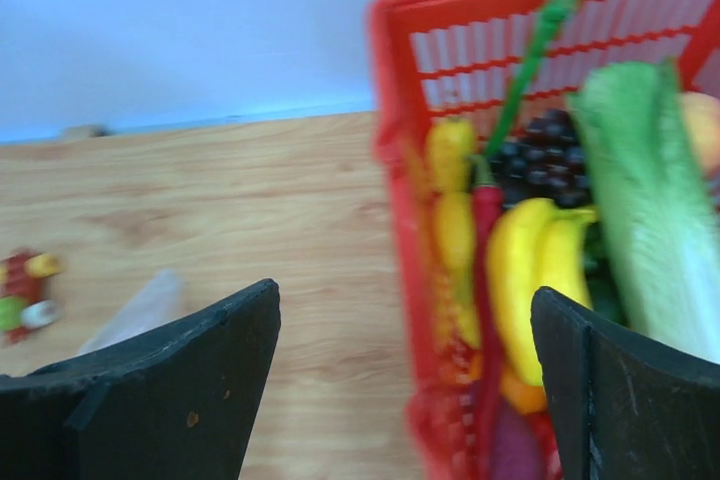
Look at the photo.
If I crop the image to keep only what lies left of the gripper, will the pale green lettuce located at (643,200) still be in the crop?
no
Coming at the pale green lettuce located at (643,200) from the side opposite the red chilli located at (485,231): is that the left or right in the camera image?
right
